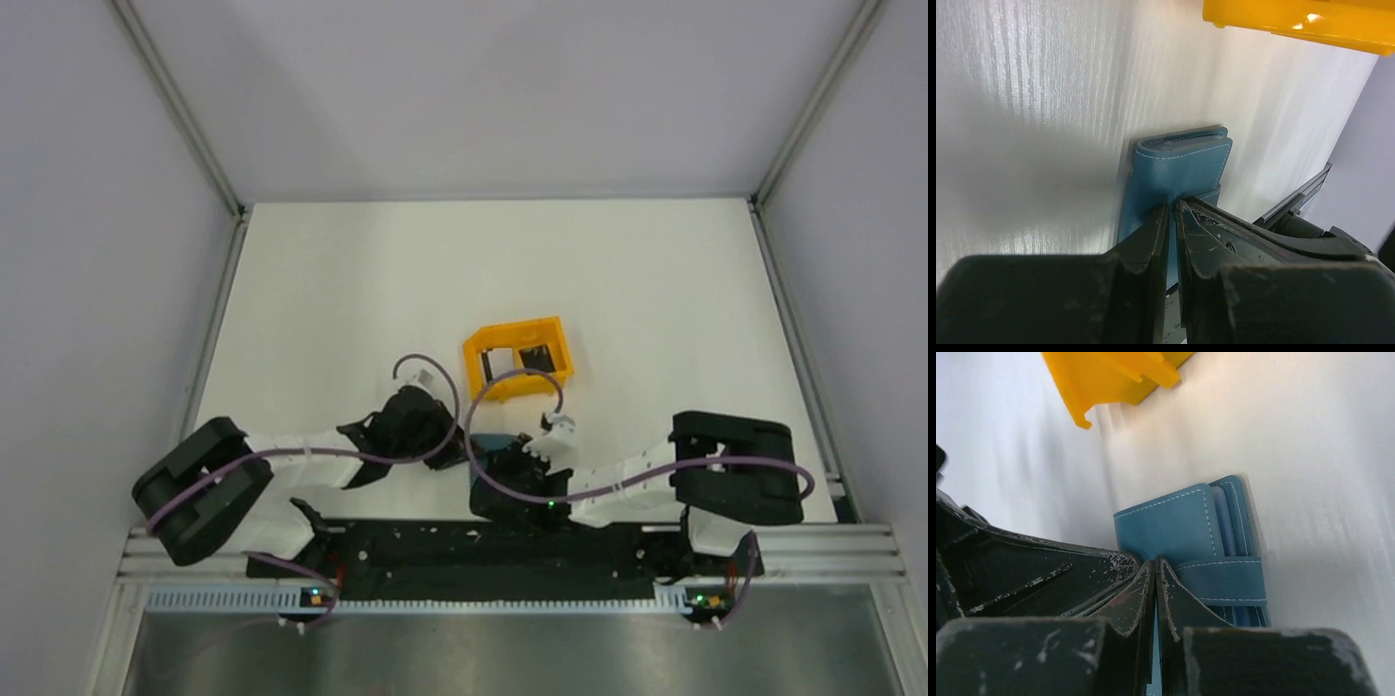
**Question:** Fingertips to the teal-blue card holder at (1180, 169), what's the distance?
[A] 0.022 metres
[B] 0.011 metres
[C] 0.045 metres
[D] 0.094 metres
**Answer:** [A]

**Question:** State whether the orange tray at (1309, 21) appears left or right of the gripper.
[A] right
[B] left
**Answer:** [A]

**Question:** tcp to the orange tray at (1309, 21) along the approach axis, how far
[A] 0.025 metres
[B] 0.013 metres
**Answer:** [B]

